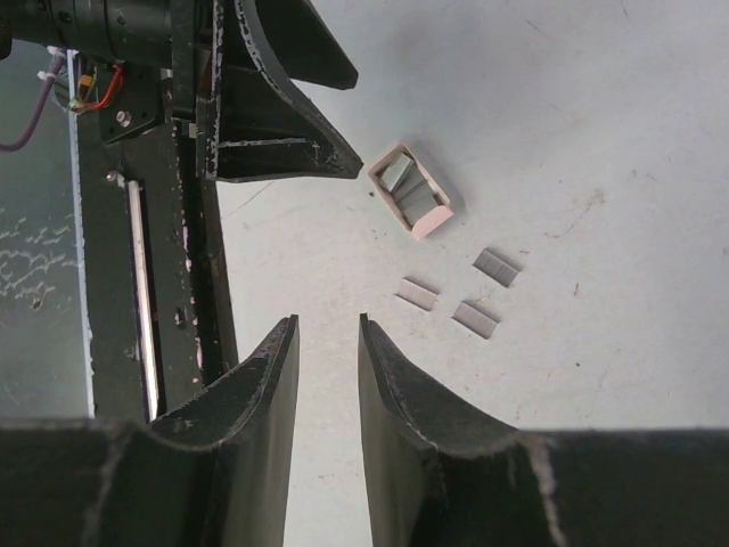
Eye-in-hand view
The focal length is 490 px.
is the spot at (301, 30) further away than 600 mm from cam no
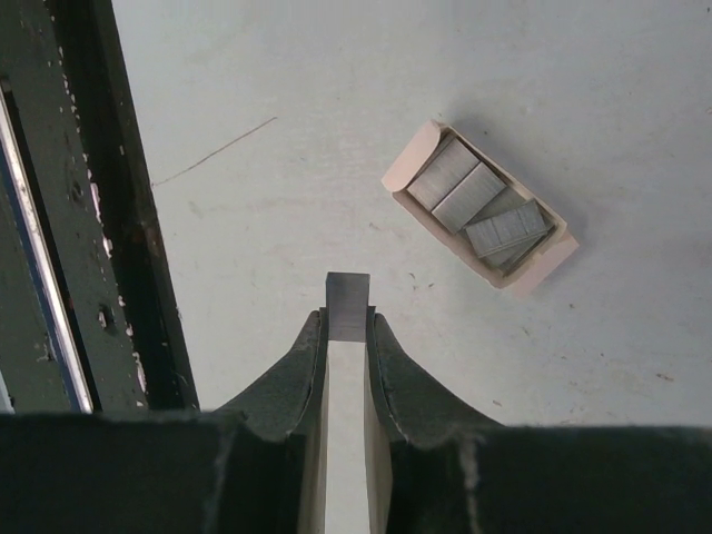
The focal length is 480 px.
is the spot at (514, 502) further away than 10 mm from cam yes
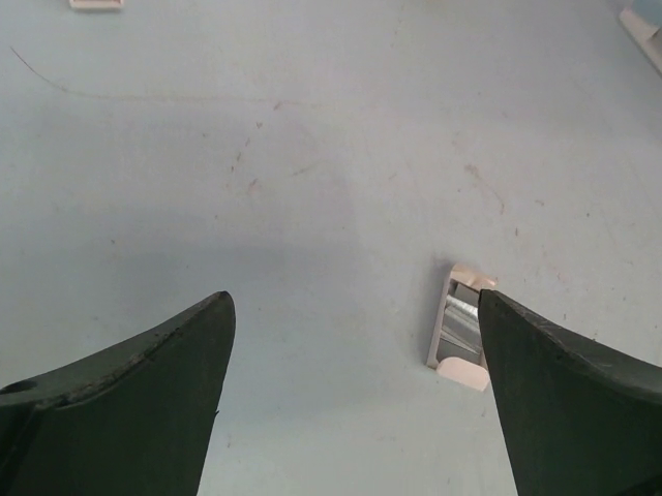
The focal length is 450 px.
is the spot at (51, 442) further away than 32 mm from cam yes
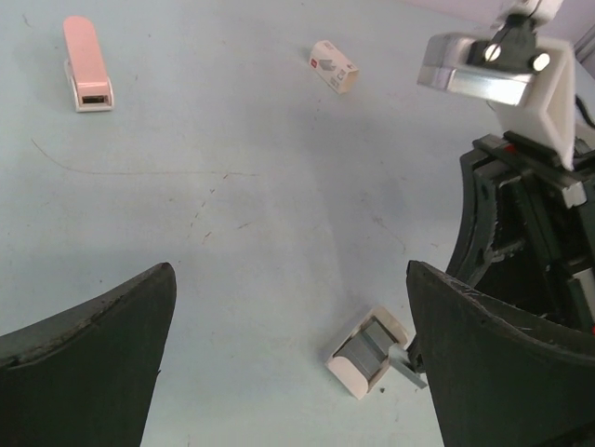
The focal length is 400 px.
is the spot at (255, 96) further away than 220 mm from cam yes
